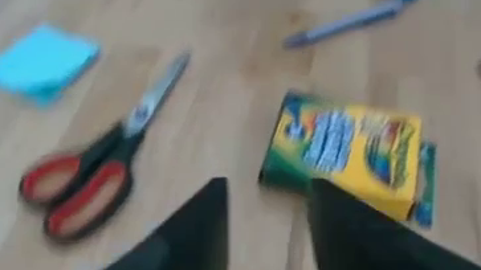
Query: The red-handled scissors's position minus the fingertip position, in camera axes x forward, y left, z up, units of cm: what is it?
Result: (19.6, 11.8, -2.2)
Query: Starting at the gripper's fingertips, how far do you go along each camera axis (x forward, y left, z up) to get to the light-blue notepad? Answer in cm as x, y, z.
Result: (27.8, 17.9, 7.6)
